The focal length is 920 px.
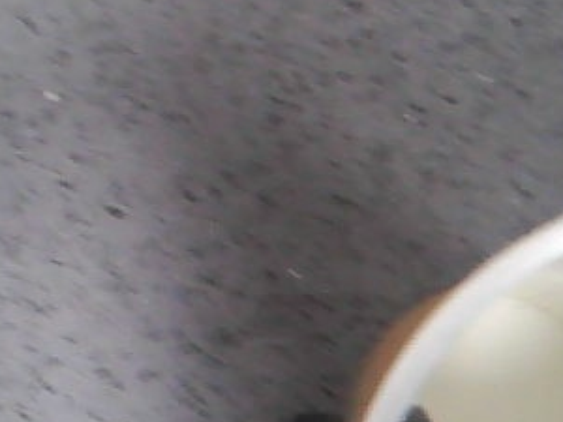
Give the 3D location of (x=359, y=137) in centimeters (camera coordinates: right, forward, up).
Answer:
(1.9, 22.9, 1.8)

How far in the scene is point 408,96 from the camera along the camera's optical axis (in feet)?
0.752

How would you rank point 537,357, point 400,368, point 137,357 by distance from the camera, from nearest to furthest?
point 400,368
point 537,357
point 137,357

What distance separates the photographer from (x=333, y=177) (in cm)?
22.8

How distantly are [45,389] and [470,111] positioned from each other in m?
0.123

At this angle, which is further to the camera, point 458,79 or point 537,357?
point 458,79

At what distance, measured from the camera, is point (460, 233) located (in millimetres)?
224

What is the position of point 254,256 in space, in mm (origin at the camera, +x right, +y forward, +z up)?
(-6, 227, -11)

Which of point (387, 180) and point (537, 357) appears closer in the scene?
point (537, 357)

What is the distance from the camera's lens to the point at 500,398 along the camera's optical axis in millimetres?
202

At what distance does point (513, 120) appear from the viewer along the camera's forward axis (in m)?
0.227

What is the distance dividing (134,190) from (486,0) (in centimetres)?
9.9

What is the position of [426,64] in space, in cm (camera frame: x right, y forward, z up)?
(3.6, 23.0, 3.6)

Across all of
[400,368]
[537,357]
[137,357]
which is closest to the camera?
[400,368]

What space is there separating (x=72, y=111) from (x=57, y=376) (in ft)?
0.211

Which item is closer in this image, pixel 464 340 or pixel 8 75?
pixel 464 340

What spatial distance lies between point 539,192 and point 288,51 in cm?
7.1

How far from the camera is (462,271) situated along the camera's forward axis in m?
0.223

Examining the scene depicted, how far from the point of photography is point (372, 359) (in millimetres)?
216

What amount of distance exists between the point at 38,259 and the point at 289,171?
6.4 centimetres

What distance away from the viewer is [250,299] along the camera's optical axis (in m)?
0.226

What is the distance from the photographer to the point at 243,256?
22.7 cm

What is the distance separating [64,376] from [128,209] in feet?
0.140
